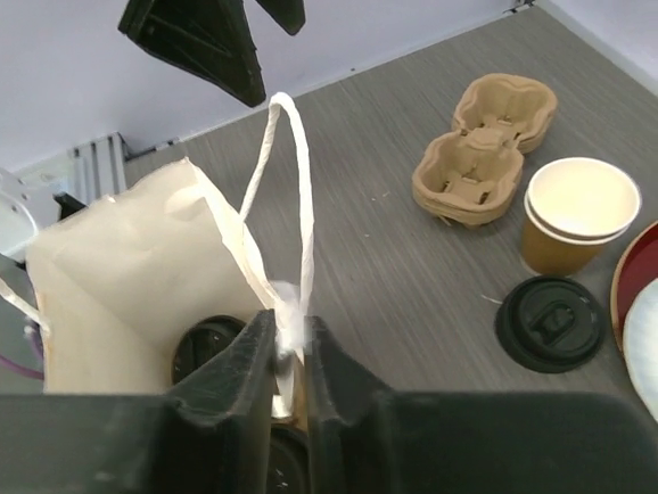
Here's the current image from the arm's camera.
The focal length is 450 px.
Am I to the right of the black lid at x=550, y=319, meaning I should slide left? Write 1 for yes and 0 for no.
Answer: 0
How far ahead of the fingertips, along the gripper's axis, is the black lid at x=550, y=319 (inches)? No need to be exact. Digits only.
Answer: 6
